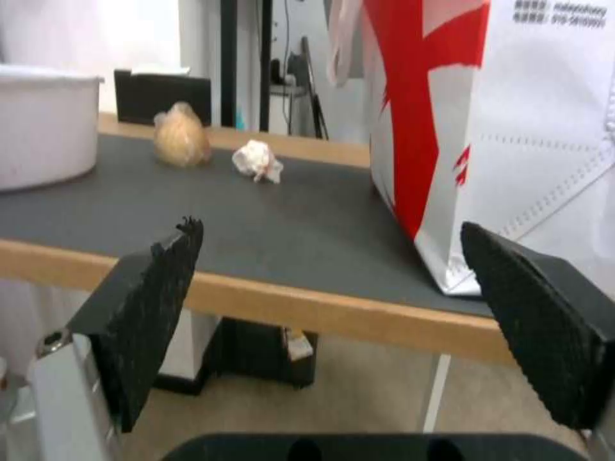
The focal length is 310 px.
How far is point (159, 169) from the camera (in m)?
0.48
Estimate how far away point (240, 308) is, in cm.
24.0
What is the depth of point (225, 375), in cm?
124.1
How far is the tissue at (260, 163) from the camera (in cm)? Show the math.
Physical size: about 5.0 cm
Edge pixels: (246, 175), (274, 153)
Size in pixels = sqrt((274 - 246)^2 + (175 - 153)^2) = 36 px
Distance from the camera = focal length * physical size / size in pixels = 310 * 5.0 / 36 = 43.1 cm
